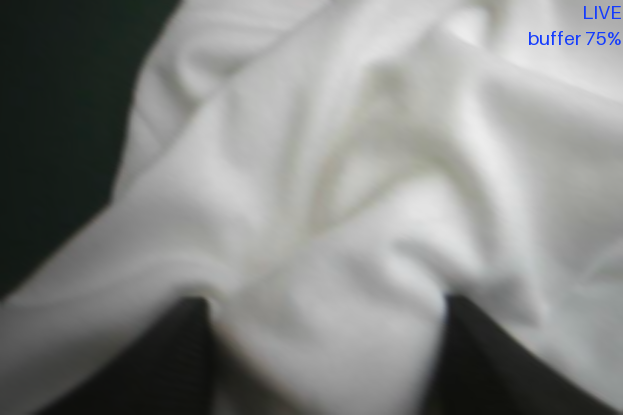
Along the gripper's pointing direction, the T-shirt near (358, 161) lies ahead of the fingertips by 2.4 centimetres.
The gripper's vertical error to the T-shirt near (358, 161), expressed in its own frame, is 3.5 centimetres up.
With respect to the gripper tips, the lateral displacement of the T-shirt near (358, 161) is 0.8 centimetres right.
